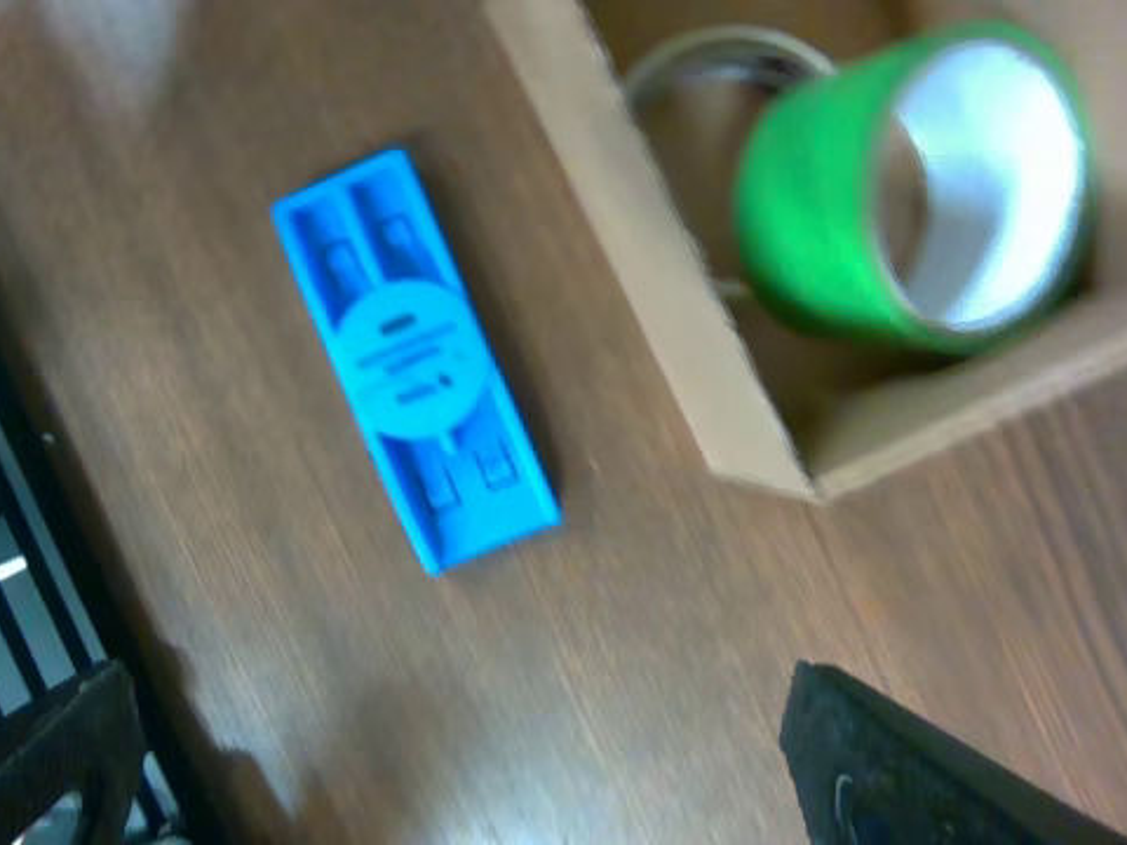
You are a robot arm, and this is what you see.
the blue magnetic whiteboard duster at (360, 233) broader than 2 centimeters
A. Yes
B. No
A
Nearer to camera: the green tape roll at (970, 83), or the blue magnetic whiteboard duster at (360, 233)?
A. the blue magnetic whiteboard duster
B. the green tape roll
B
How much does the blue magnetic whiteboard duster at (360, 233) measure along its longest side?
A. 14.7 centimeters
B. 143.8 centimeters
C. 31.4 centimeters
D. 67.2 centimeters
A
